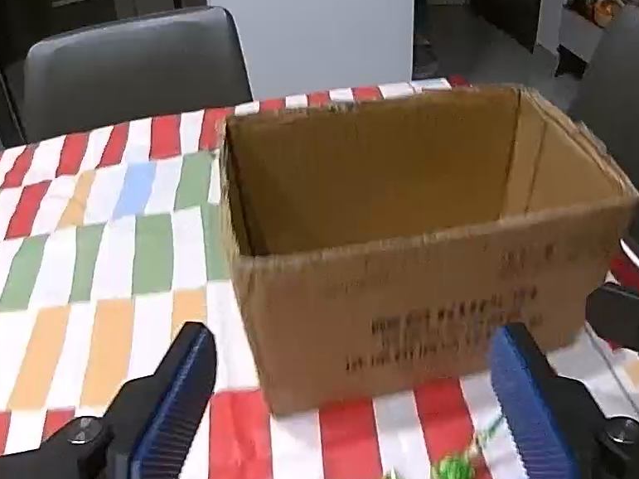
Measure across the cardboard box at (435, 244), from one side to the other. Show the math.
True size ≈ 19.9 cm
Opposite edges: (405, 97), (463, 373)
Size in pixels = √((463 - 405)² + (373 - 97)²) = 282 px
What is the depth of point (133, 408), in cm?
8.7
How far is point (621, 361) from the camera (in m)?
0.343
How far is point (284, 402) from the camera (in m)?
0.309
